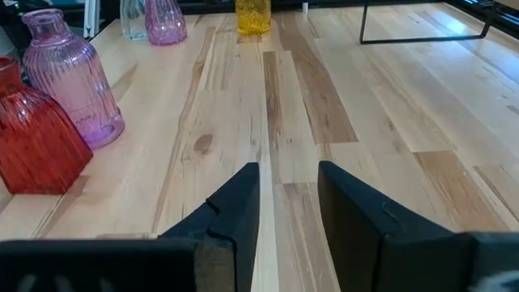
<question>What is the full left/right, up/down, forward/back move of the jaws toward the ribbed pink vase at pixel [63, 69]?
Options: right 18.3 cm, then up 0.5 cm, then forward 17.0 cm | left 18.3 cm, then up 0.5 cm, then forward 17.0 cm</question>
<answer>left 18.3 cm, then up 0.5 cm, then forward 17.0 cm</answer>
<question>what sideways move puts the gripper in line with the red vase at pixel [39, 151]?
Options: right 18.9 cm | left 18.9 cm</question>
<answer>left 18.9 cm</answer>
<question>How far should the end effector advance along its axis to be level with the red vase at pixel [39, 151]?
Options: 12.5 cm | 24.1 cm</question>
<answer>12.5 cm</answer>
